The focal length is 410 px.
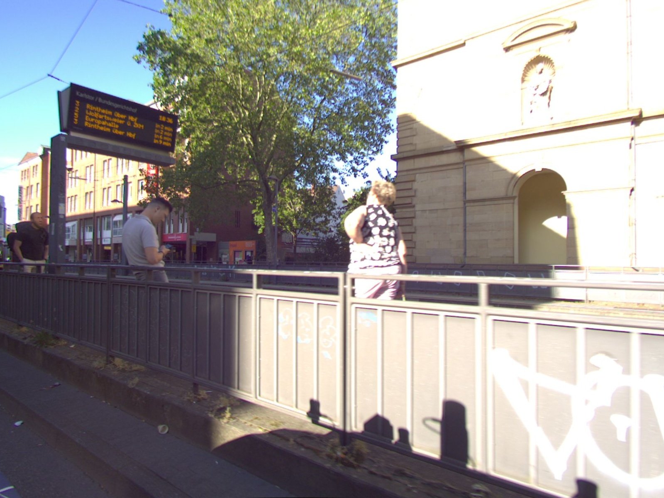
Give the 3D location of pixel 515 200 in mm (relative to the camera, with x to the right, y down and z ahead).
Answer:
(7544, -1963, 17772)

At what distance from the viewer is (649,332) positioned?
821cm

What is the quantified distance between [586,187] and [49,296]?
1701 cm

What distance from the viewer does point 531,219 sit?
20.1 m

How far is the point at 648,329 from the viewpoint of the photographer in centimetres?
844

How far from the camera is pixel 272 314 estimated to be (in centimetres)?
1004

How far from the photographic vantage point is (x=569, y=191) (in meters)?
19.3

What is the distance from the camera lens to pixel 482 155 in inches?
707

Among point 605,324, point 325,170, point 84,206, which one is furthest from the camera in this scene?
point 84,206

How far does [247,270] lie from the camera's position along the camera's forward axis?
2703mm

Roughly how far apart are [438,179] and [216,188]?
50.8 ft

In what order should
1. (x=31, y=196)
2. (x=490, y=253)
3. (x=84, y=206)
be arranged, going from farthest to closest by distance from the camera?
1. (x=31, y=196)
2. (x=84, y=206)
3. (x=490, y=253)

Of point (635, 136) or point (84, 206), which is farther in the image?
point (84, 206)

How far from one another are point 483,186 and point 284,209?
2515 centimetres

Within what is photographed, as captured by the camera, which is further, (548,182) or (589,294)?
(548,182)

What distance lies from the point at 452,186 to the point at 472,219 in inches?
72.2

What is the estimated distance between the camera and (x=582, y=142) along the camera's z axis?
15.9 meters

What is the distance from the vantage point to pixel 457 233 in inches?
743

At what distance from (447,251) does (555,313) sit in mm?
9891

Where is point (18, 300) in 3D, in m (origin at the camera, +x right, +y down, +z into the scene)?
(-4.45, 0.71, 5.55)

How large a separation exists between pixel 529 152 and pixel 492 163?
1414mm

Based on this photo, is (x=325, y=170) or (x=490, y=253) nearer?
(x=490, y=253)

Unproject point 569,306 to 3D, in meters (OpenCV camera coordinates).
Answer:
(5.18, 1.22, 9.55)
